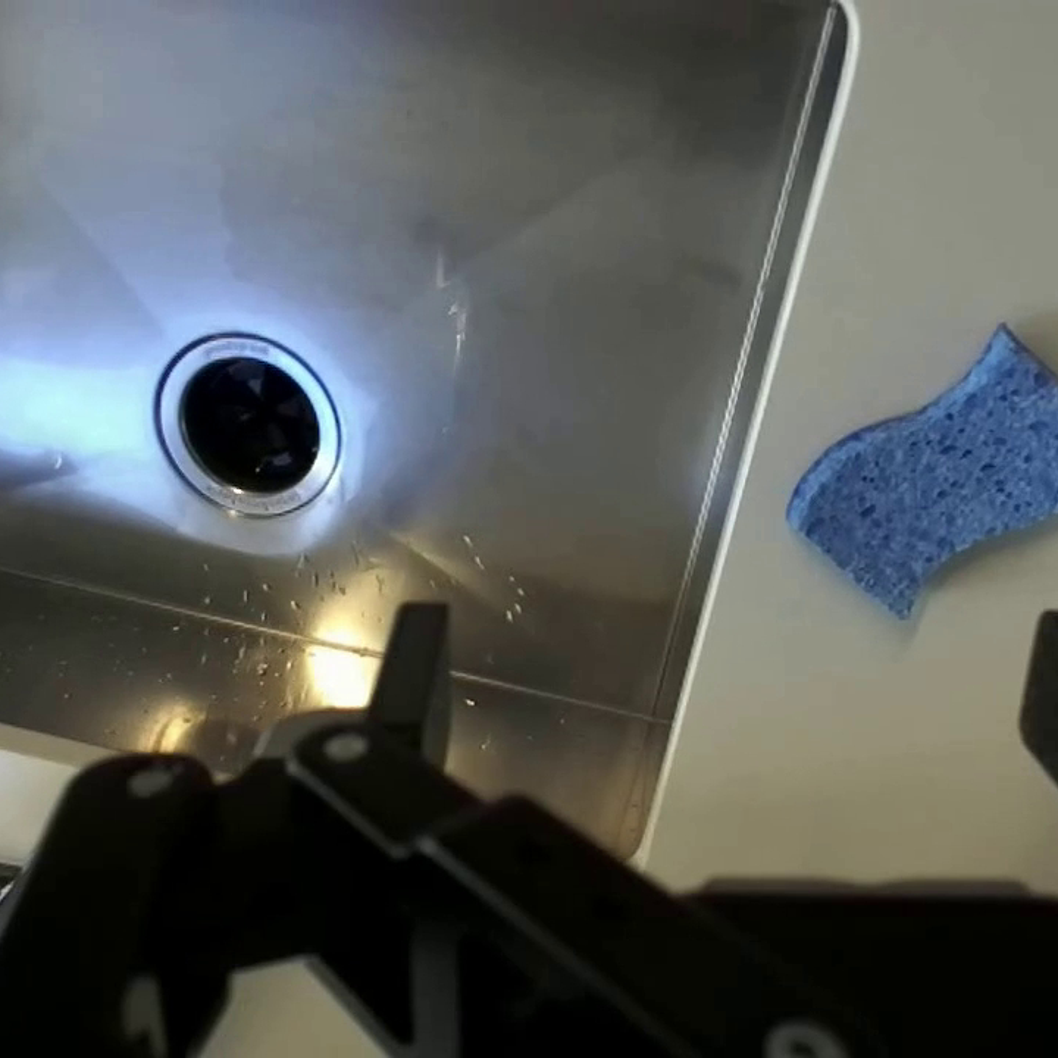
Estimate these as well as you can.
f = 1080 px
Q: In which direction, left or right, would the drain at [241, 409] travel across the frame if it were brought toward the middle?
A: right
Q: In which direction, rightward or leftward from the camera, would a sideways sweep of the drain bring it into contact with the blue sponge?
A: rightward
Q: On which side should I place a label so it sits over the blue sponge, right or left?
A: right
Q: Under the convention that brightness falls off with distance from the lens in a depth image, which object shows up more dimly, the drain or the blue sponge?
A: the drain
